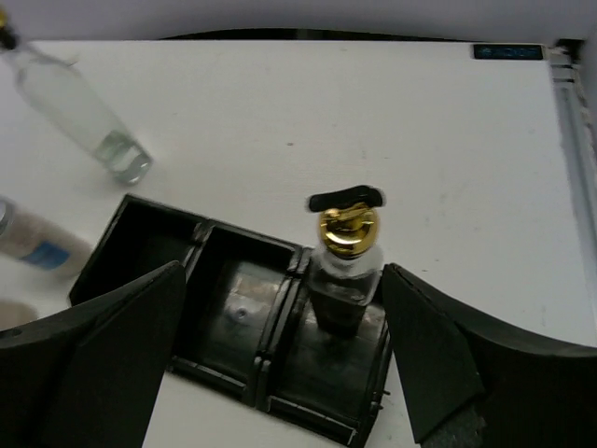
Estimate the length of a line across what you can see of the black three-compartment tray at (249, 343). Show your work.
Real span ≈ 17.9 cm
Opposite edges: (209, 387), (274, 239)
Span in pixels = sqrt((274 - 209)^2 + (387 - 239)^2) = 162 px
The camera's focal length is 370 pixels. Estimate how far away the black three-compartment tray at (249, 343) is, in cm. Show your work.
Depth = focal length * real span / span in pixels = 370 * 17.9 / 162 = 40.9 cm
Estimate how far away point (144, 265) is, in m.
0.51
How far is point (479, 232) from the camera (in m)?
0.48
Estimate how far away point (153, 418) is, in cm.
43.1
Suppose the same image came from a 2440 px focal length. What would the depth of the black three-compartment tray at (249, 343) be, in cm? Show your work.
Depth = focal length * real span / span in pixels = 2440 * 17.9 / 162 = 269.6 cm
